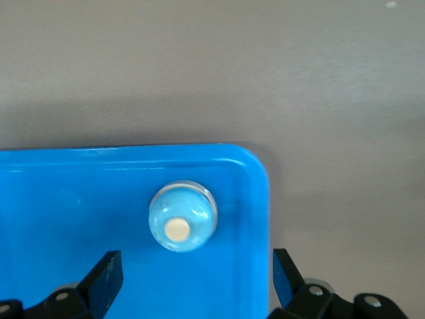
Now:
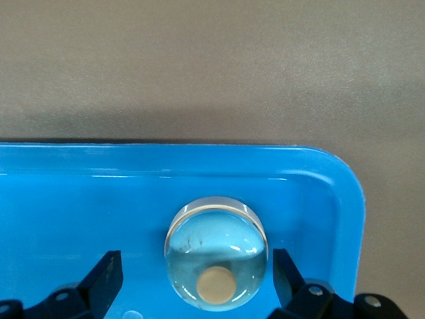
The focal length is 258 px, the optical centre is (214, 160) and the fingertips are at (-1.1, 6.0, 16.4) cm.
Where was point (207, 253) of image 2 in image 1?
[172, 211]
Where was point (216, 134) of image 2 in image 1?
[179, 139]
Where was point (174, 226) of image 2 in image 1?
[154, 200]
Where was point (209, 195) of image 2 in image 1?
[177, 179]
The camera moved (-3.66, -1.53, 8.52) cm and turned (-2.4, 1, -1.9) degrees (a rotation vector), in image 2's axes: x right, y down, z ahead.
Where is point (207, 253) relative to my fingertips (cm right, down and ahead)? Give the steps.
In image 1: (172, 211)
Lens distortion: small
Corrected for the turn = (172, 211) rotated by (2.4, -1, 1.9) degrees = (166, 199)
Disparity in y = 199 − 253 = -54 px
Pixels from centre = 199 − 160 = 39 px
Depth = (focal length × move down − pixels from centre × move ahead) / disparity = (258 × (-1.53) − 39 × 8.52) / (-54) = (-394.74 − 332.28) / (-54) = -727.02 / (-54) = 13.5 cm
Right of the camera = (x − centre x) × depth / focal length = (207 − 214) × 13.5 / 258 = -0.4 cm
Down from the camera = (y − centre y) × depth / focal length = (253 − 160) × 13.5 / 258 = 4.9 cm
Offset = (right, down, depth) − fingertips = (-0.4, 4.9, 13.5) − (-1.1, 6.0, 16.4) = (0.7, -1.1, -2.9) cm
Would the fingertips close on that exact spot? maybe
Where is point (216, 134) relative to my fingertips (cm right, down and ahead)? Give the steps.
In image 1: (179, 139)
Lens distortion: small
Corrected for the turn = (179, 139) rotated by (2.4, -1, 1.9) degrees = (175, 127)
Disparity in x = 175 − 216 = -41 px
Pixels from centre = 175 − 214 = -39 px
Depth = (focal length × move right − pixels from centre × move ahead) / disparity = (258 × (-3.66) − (-39) × 8.52) / (-41) = (-944.28 − (-332.28)) / (-41) = -612 / (-41) = 14.9 cm
Right of the camera = (x − centre x) × depth / focal length = (216 − 214) × 14.9 / 258 = 0.1 cm
Down from the camera = (y − centre y) × depth / focal length = (134 − 160) × 14.9 / 258 = -1.5 cm
Offset = (right, down, depth) − fingertips = (0.1, -1.5, 14.9) − (-1.1, 6.0, 16.4) = (1.2, -7.5, -1.5) cm
Would the fingertips close on that exact spot? no
